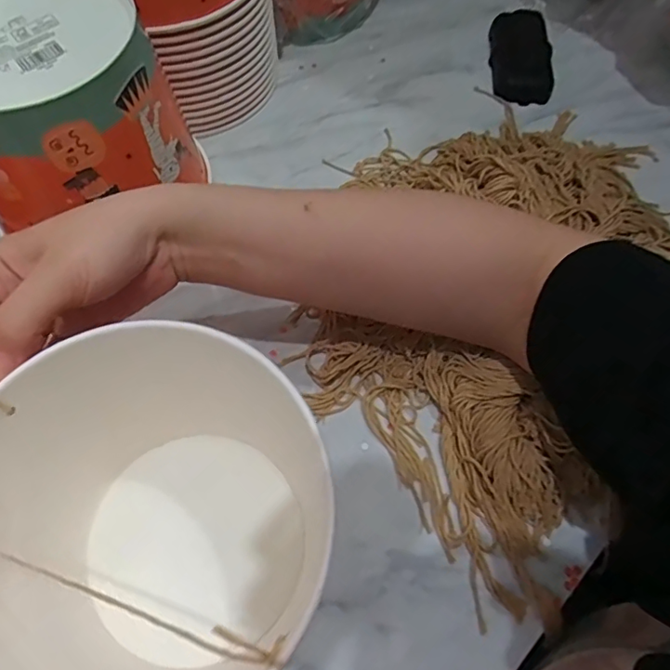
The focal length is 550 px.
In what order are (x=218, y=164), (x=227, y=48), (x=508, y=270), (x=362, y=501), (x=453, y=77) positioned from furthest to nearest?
(x=453, y=77), (x=218, y=164), (x=227, y=48), (x=362, y=501), (x=508, y=270)

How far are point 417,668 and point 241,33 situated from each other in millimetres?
461

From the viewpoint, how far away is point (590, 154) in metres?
0.453

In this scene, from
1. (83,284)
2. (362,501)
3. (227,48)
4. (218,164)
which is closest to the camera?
(83,284)

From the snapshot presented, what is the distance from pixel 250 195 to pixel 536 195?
20.1 centimetres

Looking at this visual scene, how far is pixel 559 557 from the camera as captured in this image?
33.6 centimetres

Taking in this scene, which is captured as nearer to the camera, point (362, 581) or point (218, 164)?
point (362, 581)

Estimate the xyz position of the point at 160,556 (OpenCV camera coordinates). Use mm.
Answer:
(-104, 131, 321)

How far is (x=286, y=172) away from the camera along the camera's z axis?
0.465 metres

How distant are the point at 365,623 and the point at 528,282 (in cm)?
21.6

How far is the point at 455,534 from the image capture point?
0.338 metres

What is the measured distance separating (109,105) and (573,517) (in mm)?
367

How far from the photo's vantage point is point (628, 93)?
19.71 inches

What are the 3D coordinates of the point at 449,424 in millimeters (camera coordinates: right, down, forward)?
(74, 58, 362)

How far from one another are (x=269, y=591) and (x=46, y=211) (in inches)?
10.34

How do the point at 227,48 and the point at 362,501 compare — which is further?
the point at 227,48

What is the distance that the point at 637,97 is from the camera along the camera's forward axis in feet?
1.651

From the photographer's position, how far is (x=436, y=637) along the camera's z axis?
316 millimetres

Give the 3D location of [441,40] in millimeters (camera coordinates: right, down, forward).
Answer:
(105, -291, 540)

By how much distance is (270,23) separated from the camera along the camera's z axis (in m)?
0.479

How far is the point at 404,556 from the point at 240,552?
0.324ft

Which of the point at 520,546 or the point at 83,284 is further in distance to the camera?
the point at 520,546
